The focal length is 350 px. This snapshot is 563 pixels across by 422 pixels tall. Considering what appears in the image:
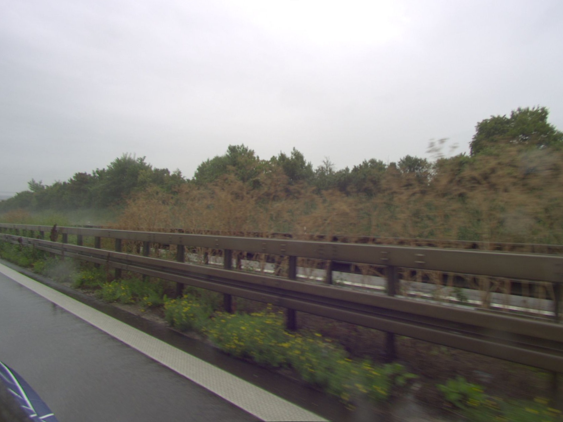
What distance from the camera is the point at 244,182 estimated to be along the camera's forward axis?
48.9m

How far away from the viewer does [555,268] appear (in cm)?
236

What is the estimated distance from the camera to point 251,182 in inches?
1826

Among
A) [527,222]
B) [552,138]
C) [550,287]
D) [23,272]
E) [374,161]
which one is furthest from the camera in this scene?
[374,161]

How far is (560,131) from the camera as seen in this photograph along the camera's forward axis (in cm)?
2701

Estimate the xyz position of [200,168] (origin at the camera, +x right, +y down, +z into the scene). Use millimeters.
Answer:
(-13237, -6659, 57708)

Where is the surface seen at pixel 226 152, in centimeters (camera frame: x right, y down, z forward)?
(-805, -834, 5169)

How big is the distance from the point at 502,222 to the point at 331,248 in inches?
77.8

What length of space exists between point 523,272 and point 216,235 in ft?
23.0

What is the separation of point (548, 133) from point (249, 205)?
1263 inches

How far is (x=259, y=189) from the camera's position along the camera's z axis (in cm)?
4415

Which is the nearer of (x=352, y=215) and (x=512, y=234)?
(x=512, y=234)

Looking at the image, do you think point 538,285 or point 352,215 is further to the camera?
point 352,215

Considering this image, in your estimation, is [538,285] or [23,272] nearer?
[538,285]

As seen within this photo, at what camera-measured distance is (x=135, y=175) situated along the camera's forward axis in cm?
7358

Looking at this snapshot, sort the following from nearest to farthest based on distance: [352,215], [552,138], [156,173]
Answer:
[352,215]
[552,138]
[156,173]

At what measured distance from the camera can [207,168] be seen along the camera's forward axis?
171 feet

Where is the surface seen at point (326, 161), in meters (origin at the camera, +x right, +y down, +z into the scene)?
(5.14, -5.55, 40.31)

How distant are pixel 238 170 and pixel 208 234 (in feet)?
136

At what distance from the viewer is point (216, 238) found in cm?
806

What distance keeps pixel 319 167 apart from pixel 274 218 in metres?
7.96

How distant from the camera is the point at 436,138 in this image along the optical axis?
424cm

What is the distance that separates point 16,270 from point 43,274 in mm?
1072
